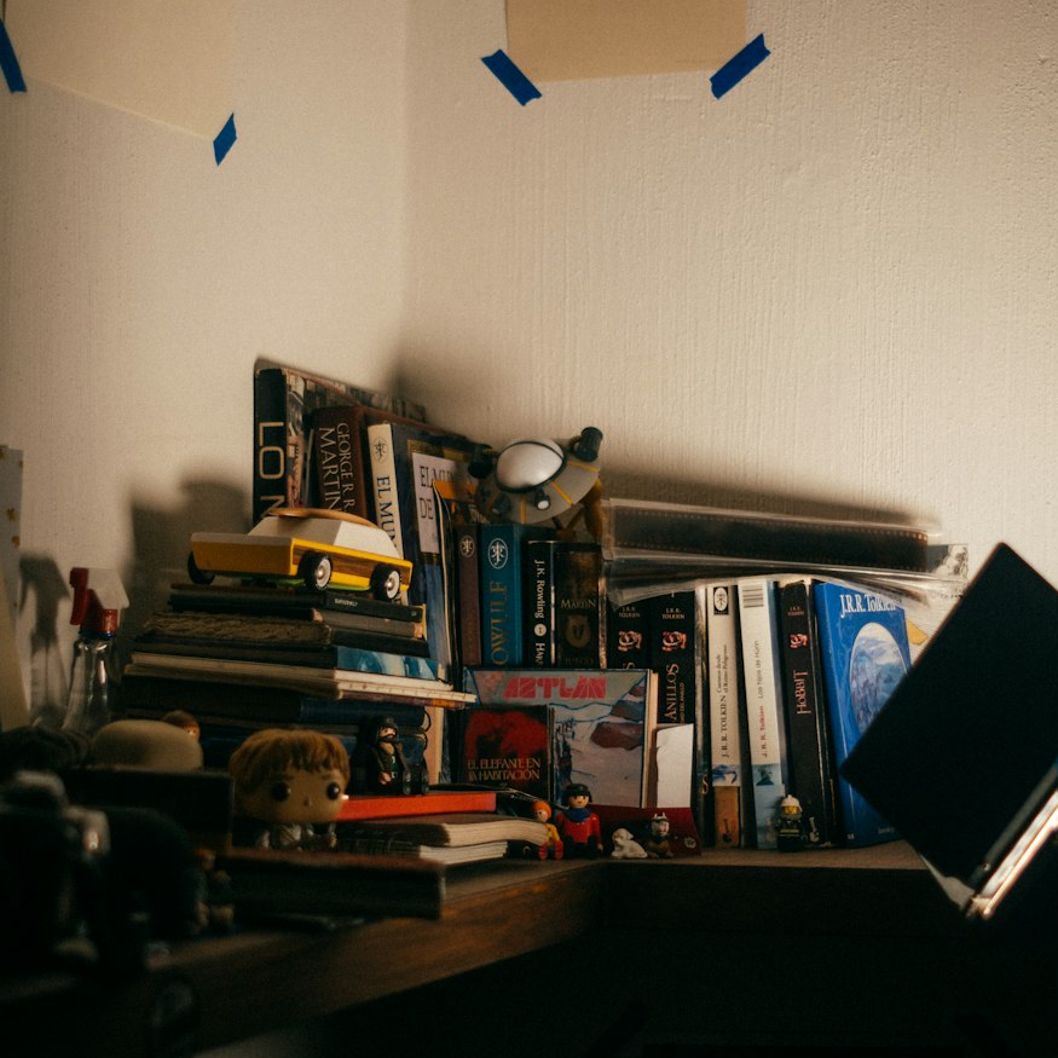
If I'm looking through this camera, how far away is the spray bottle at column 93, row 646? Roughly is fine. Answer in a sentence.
I'd say 5 ft.
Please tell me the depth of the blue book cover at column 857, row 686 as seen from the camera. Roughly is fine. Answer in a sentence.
That's 6 ft.
